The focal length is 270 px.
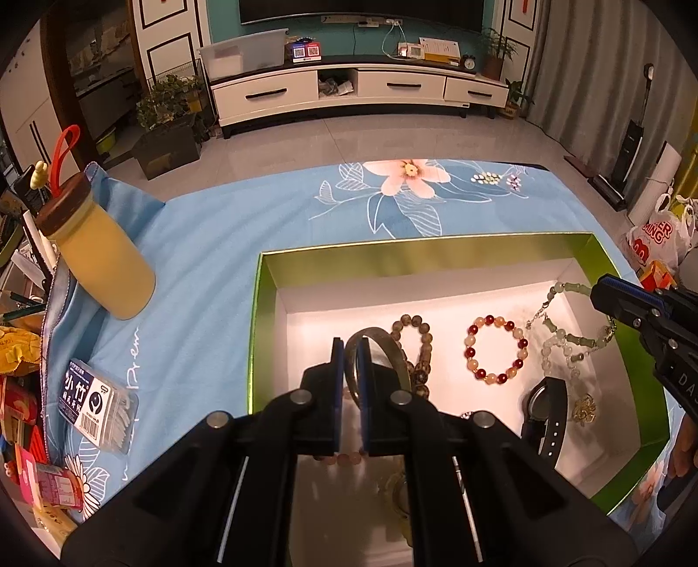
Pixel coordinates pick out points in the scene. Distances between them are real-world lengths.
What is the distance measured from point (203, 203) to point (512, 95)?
2558mm

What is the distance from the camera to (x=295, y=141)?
1.300 meters

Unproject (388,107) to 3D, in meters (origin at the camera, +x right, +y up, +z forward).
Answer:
(0.261, 1.104, 1.485)

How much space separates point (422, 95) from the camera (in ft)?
4.613

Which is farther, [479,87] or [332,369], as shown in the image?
[479,87]

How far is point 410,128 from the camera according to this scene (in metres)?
1.413

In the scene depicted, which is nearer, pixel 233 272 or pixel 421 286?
pixel 421 286

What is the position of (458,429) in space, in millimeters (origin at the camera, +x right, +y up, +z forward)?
(34, -48, 68)

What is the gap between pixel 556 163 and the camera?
1.349 meters

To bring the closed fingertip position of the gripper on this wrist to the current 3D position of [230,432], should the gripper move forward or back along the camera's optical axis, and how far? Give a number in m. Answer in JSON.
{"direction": "back", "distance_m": 0.068}

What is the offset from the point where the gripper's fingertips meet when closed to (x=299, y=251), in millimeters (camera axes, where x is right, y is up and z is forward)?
(-27, 49, 16)

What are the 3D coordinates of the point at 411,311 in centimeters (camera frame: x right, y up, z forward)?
(4.8, -2.7, 20.2)

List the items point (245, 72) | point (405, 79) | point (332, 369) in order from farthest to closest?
point (405, 79), point (245, 72), point (332, 369)

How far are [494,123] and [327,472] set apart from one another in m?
2.323

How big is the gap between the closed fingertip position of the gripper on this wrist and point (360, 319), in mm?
69

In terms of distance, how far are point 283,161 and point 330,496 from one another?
129.9 centimetres

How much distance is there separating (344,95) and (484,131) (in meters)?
0.984

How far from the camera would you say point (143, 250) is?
0.245 meters

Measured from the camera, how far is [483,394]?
0.163 meters

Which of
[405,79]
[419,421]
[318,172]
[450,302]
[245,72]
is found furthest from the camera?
[405,79]

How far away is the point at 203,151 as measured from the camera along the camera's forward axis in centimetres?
129.5

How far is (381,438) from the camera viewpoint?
0.213 feet

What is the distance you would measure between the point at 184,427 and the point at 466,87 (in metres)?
2.082

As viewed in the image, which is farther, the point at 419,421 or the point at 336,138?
the point at 336,138

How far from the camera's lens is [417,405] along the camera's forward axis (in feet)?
0.243

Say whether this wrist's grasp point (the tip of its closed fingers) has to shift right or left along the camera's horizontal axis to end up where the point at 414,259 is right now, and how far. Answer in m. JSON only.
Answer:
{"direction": "right", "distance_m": 0.042}

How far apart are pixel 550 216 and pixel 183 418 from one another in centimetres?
45.8
